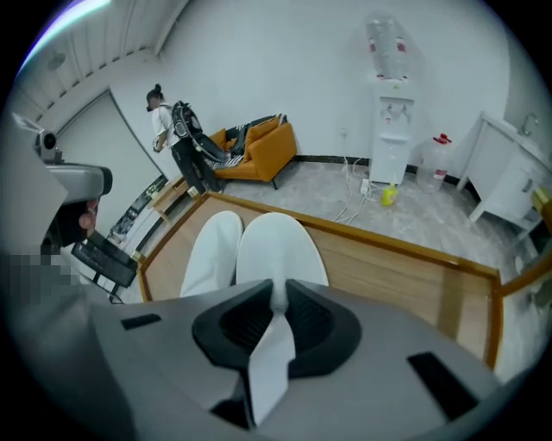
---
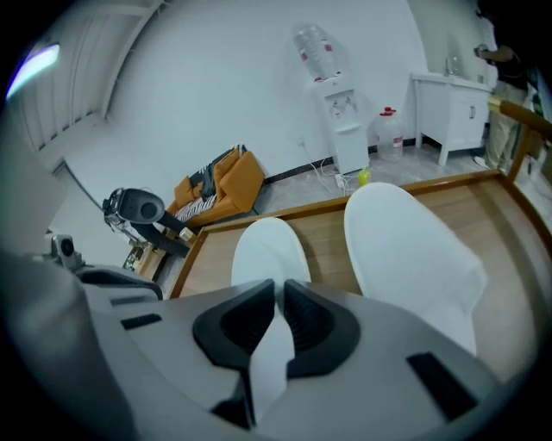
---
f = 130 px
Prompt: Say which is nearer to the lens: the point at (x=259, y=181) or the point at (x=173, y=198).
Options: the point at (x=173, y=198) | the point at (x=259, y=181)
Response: the point at (x=259, y=181)

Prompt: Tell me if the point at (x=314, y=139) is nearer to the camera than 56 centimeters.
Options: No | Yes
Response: No

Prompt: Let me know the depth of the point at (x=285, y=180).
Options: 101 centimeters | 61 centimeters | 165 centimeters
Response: 165 centimeters

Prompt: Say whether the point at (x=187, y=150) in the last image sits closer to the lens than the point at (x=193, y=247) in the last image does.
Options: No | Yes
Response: No

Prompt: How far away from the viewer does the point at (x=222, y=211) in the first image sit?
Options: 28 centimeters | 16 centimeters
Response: 28 centimeters

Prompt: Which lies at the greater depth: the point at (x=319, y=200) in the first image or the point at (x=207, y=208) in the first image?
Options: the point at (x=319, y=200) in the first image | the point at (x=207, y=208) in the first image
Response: the point at (x=319, y=200) in the first image

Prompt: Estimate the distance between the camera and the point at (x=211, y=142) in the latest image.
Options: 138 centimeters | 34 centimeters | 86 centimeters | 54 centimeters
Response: 138 centimeters

